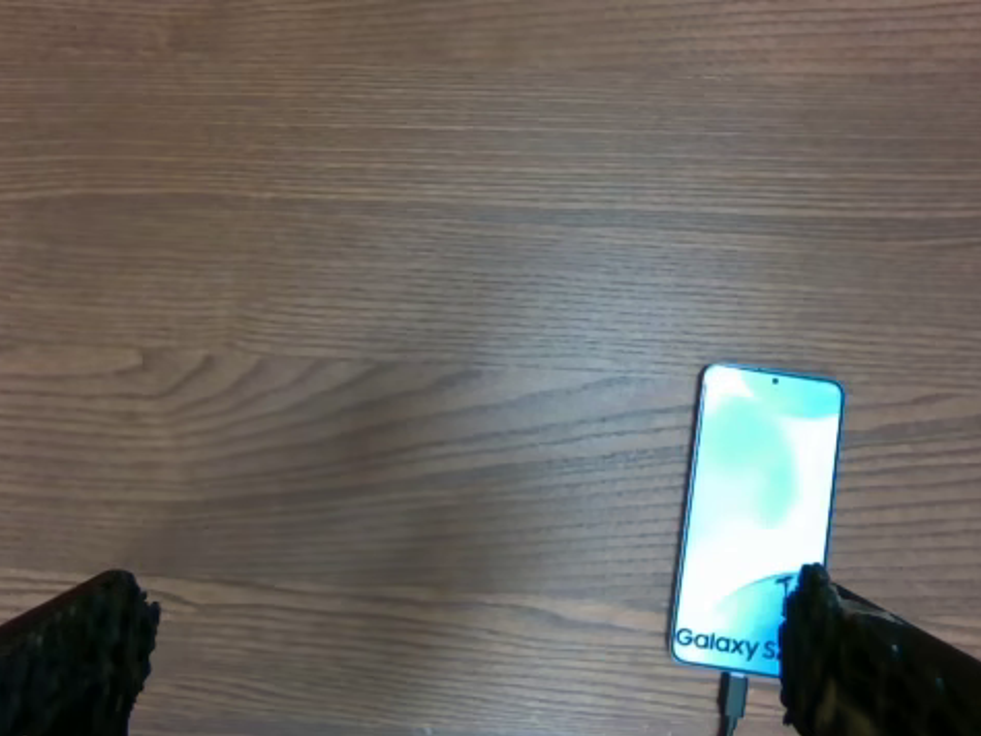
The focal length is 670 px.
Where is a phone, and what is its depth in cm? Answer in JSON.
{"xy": [769, 412], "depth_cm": 35.5}
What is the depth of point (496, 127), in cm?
37.7
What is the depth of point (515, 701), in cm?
35.4
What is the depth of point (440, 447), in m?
0.364
